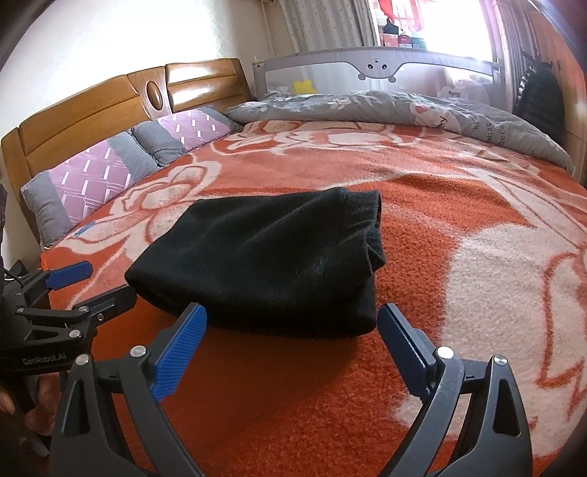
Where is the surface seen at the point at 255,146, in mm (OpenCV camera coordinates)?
(-125, -339, 745)

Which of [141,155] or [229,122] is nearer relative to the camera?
[141,155]

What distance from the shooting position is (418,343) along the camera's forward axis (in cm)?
7.5

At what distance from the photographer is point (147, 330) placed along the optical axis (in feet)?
0.629

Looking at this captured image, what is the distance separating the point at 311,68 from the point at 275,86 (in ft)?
1.141

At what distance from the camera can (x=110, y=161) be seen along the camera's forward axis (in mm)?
666

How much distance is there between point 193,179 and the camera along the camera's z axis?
581mm

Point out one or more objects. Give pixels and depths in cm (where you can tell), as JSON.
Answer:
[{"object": "headboard", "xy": [92, 106]}, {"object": "pants", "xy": [264, 257], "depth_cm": 17.4}, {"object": "grey quilt", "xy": [404, 106], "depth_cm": 70.5}]

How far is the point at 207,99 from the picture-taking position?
1.208m

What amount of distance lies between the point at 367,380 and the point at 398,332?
0.245ft

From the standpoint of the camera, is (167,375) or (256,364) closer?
(167,375)

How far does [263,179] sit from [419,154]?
403mm

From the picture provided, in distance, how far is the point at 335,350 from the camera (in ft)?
0.523

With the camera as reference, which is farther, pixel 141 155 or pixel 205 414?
pixel 141 155

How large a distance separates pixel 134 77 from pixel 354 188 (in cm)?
127.5

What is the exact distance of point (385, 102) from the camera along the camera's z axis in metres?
0.744

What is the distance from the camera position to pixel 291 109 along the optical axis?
942 mm

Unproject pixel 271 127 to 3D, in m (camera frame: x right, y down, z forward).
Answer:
(-0.091, -0.536, 0.967)
